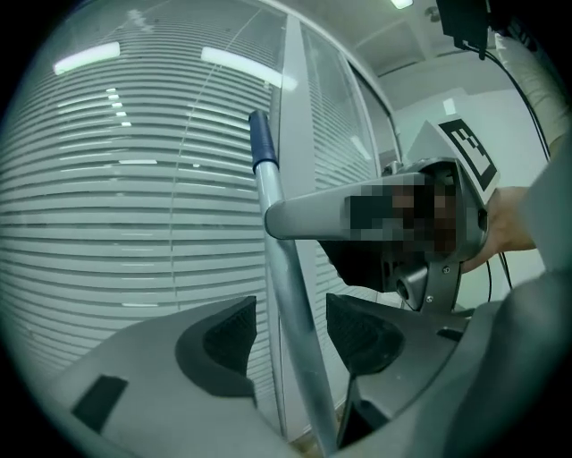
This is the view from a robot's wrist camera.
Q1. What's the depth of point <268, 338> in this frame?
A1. approximately 0.223 m

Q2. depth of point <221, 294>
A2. approximately 0.182 m

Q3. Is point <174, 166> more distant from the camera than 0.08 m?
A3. yes

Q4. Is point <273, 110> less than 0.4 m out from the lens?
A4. yes

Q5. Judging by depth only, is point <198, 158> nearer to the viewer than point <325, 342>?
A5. yes

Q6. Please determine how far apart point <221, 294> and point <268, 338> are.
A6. approximately 0.139 m

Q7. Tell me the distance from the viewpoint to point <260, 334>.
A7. approximately 0.216 m

